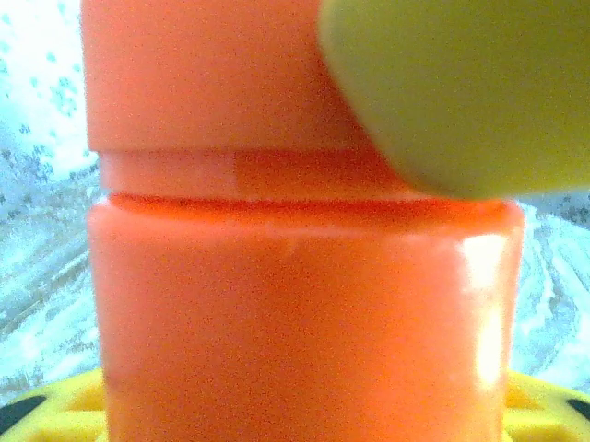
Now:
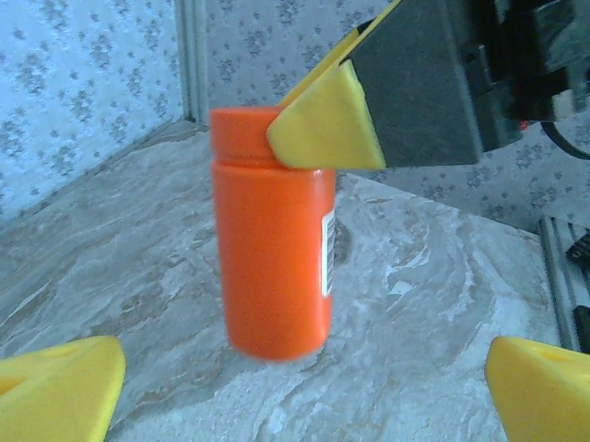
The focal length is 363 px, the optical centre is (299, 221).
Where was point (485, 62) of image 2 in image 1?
moved
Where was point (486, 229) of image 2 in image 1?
[568, 234]
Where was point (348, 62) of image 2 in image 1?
moved
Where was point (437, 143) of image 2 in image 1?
moved
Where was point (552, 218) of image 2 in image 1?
out of view
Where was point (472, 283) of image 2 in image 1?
[551, 294]
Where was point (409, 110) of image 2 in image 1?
moved
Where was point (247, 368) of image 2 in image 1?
hidden
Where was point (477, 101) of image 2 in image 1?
moved
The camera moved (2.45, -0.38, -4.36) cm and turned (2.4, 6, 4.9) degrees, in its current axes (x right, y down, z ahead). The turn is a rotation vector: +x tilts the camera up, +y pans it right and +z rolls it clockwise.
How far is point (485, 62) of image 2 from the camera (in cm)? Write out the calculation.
Match in image 1: it moved, so can't triangulate
Estimated depth ≈ 11.4 cm
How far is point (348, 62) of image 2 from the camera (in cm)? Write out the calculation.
Match in image 1: it moved, so can't triangulate
Estimated depth ≈ 10.6 cm
